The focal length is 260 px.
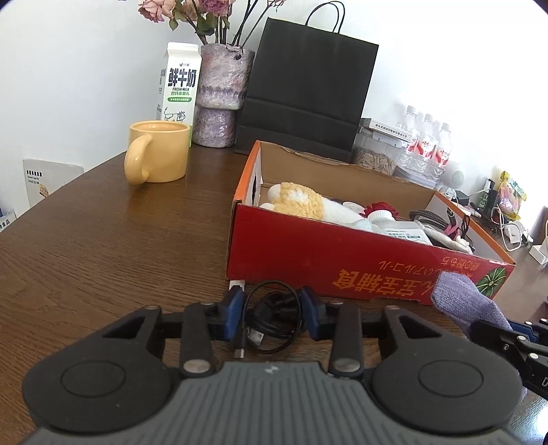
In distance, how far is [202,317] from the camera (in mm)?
87

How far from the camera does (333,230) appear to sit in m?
0.173

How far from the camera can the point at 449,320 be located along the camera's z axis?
20.6 cm

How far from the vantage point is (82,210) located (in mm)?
241

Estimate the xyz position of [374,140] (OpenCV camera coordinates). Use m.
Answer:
(0.228, -0.197, 0.514)

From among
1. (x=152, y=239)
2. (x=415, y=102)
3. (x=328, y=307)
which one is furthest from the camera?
(x=415, y=102)

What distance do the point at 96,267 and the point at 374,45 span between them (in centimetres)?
60.7

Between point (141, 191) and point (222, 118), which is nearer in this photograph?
point (141, 191)

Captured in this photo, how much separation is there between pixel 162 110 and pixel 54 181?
0.690 m

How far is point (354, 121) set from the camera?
505mm

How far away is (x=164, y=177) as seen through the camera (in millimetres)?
340

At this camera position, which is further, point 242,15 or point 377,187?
point 242,15

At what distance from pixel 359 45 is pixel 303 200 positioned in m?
0.437

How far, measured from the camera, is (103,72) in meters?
0.541

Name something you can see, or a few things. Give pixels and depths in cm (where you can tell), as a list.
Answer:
- yellow mug (161, 154): 31.8 cm
- coiled black cable (274, 317)
- yellow-and-white plush (298, 202): 23.6 cm
- red cardboard box (343, 270): 19.4 cm

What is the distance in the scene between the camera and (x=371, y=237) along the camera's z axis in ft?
0.577

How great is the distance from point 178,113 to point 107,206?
0.297 m

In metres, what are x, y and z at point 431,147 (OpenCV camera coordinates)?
(0.434, -0.223, 0.576)
